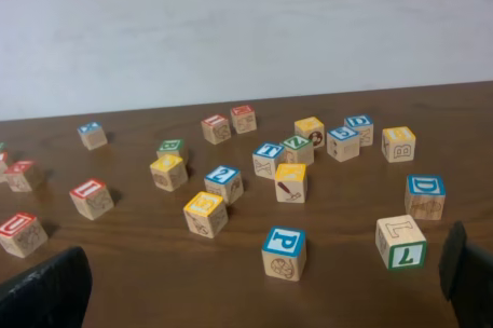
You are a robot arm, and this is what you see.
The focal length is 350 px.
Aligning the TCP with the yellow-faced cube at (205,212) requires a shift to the left.
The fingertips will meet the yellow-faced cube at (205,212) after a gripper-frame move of 5.6 cm to the left, 12.0 cm down and 20.6 cm forward.
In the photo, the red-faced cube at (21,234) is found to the left of the gripper.
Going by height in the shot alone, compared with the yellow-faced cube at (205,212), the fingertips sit lower.
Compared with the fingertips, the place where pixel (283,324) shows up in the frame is lower.
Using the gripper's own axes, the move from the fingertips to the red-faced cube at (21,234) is 24.1 cm to the left, 14.7 cm down and 20.4 cm forward.
